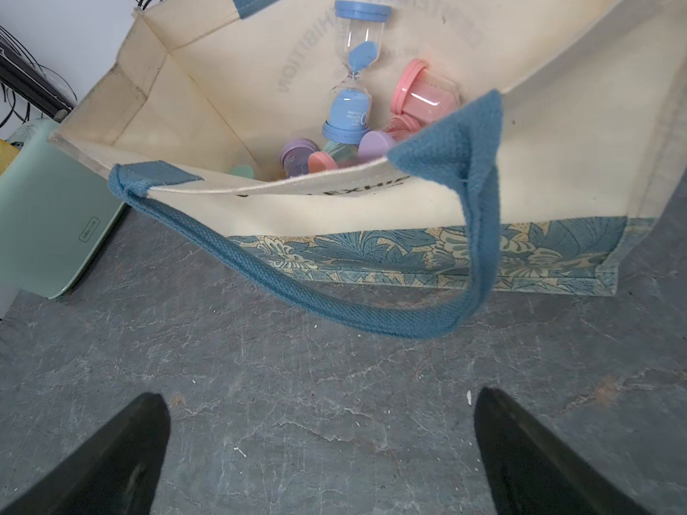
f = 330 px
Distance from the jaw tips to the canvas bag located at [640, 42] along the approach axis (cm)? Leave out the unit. 6.4
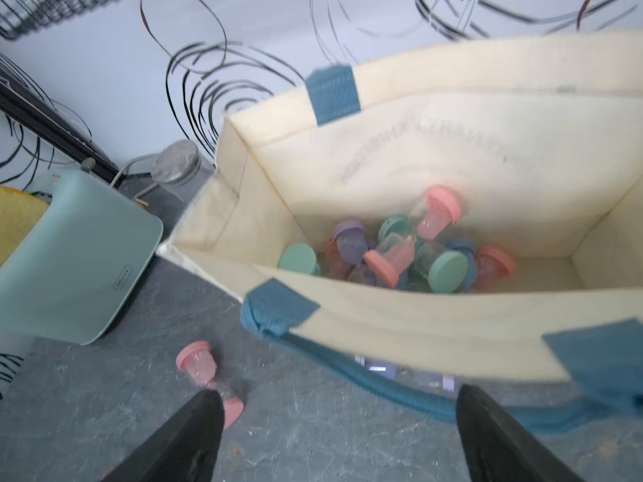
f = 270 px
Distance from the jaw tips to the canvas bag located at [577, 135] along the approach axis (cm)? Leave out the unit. 13.6
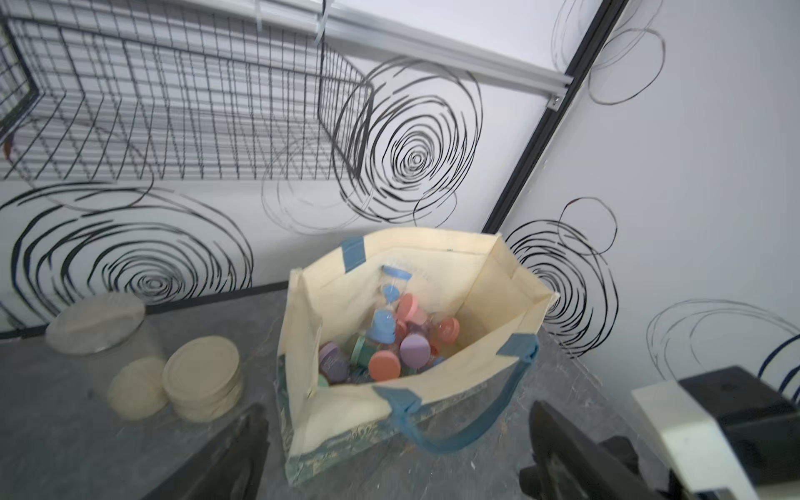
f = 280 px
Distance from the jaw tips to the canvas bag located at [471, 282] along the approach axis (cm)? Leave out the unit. 32.7
